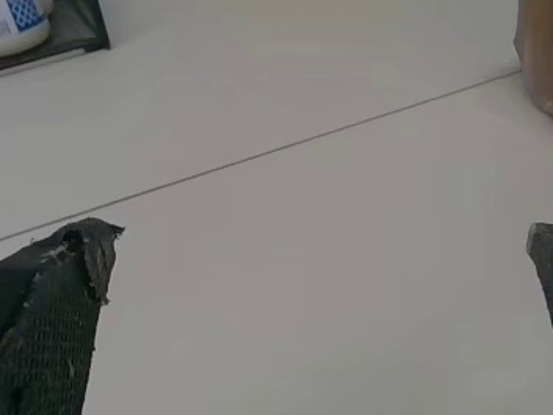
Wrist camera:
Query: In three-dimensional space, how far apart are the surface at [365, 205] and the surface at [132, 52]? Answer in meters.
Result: 0.26 m.
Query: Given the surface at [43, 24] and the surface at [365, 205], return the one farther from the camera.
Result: The surface at [43, 24].
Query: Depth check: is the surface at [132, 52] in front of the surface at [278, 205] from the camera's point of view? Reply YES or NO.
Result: NO.
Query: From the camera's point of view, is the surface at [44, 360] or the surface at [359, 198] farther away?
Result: The surface at [359, 198].
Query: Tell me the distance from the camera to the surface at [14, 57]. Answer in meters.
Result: 0.46 m.
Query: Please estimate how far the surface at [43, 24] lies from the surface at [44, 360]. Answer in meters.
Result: 0.44 m.
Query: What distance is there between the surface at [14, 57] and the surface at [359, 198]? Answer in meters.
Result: 0.32 m.
